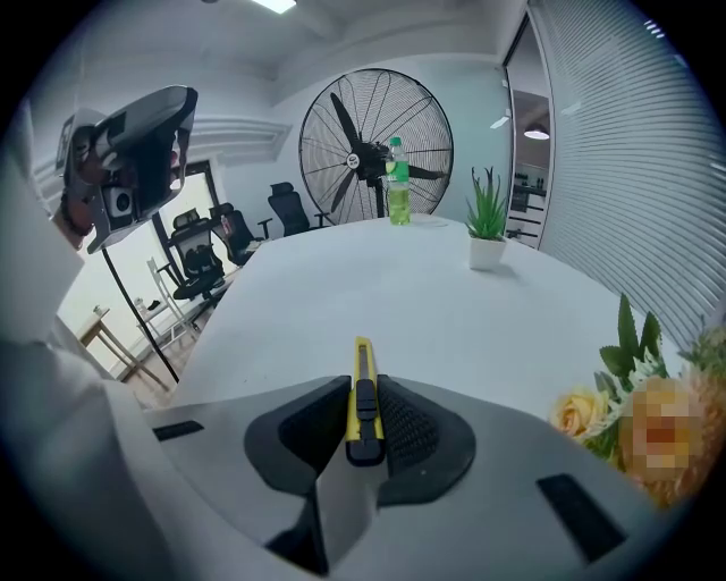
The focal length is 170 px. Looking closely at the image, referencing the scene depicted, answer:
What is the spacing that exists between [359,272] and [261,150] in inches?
124.57

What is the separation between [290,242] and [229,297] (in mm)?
274

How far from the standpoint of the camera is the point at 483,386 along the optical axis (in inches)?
3.82

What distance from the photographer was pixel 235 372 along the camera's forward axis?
128mm

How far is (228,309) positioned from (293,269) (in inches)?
5.15

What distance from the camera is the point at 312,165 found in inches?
30.39

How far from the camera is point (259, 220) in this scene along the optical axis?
2196 mm

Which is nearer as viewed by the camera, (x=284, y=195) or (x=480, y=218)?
(x=480, y=218)

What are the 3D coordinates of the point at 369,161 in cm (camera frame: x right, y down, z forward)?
(2.0, -57.3, 64.8)

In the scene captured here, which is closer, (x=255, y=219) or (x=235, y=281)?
(x=235, y=281)

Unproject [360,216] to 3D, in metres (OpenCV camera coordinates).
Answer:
(-0.026, -0.424, 0.913)

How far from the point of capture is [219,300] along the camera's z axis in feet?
5.43

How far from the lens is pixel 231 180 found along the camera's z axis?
1.73 meters

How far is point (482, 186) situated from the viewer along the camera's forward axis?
4.788 feet

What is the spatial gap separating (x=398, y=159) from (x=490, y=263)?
357 millimetres

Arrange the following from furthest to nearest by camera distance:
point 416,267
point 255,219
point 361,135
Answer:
point 255,219
point 361,135
point 416,267

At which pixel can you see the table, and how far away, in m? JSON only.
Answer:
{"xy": [374, 283], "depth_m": 0.228}

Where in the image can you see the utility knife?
[363,365]

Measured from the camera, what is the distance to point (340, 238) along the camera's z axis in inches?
16.66
